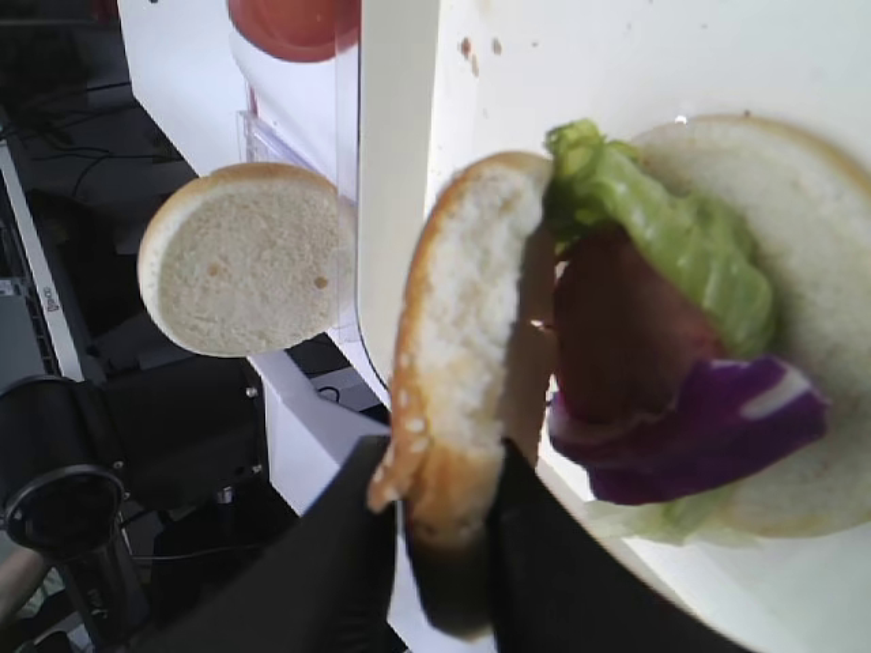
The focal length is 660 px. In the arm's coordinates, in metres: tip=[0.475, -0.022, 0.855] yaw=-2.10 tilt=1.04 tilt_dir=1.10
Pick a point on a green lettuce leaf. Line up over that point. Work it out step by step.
Green lettuce leaf: pixel (690, 237)
Spot straight below the gripper: (630, 414)
Offset right in the image ≈ 0.009 m
Offset up in the image ≈ 0.042 m
Image right, in the arm's axes = (cos(yaw), sin(yaw)) = (cos(-2.10), sin(-2.10)) = (-0.505, -0.863)
Image up, in the arm's axes = (-sin(yaw), cos(yaw)) = (0.863, -0.505)
Move = offset right · image right + offset up · image up = 0.009 · (-0.505, -0.863) + 0.042 · (0.863, -0.505) = (0.032, -0.029) m
New position = tip + move = (0.475, -0.022) + (0.032, -0.029) = (0.507, -0.051) m
Distance to move = √(0.032² + (-0.029)²) = 0.043 m
Already lined up (within 0.02 m)? 0.043 ≥ 0.02, so no
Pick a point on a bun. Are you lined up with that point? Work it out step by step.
Bun: pixel (240, 271)
Spot straight below the gripper: (630, 414)
Offset right in the image ≈ -0.182 m
Offset up in the image ≈ -0.024 m (as if seen from straight overhead; perspective puts the point's pixel above the landing spot)
Image right, in the arm's axes = (cos(yaw), sin(yaw)) = (cos(-2.10), sin(-2.10)) = (-0.505, -0.863)
Image up, in the arm's axes = (-sin(yaw), cos(yaw)) = (0.863, -0.505)
Move = offset right · image right + offset up · image up = -0.182 · (-0.505, -0.863) + (-0.024) · (0.863, -0.505) = (0.071, 0.169) m
New position = tip + move = (0.475, -0.022) + (0.071, 0.169) = (0.546, 0.147) m
Distance to move = √(0.071² + 0.169²) = 0.183 m
Lined up (within 0.02 m)? 0.183 ≥ 0.02, so no
